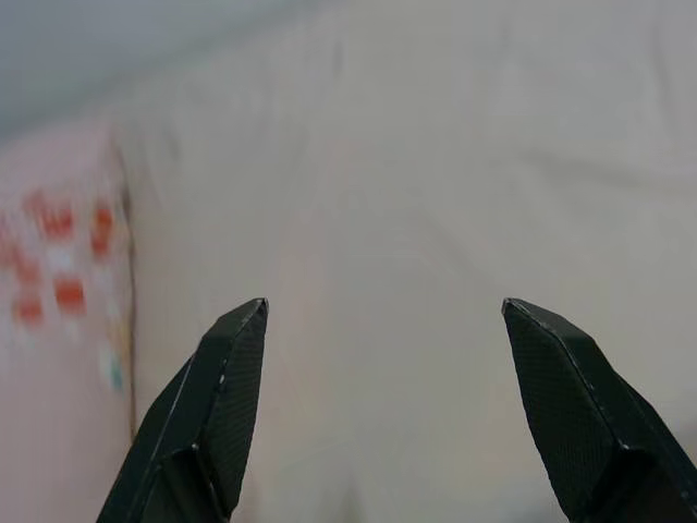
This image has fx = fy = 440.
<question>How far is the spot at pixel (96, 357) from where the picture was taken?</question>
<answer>365 millimetres</answer>
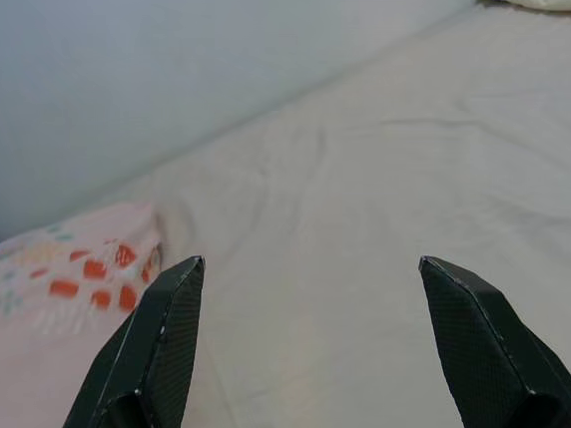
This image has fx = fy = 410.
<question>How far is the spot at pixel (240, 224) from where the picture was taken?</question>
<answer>627 millimetres</answer>
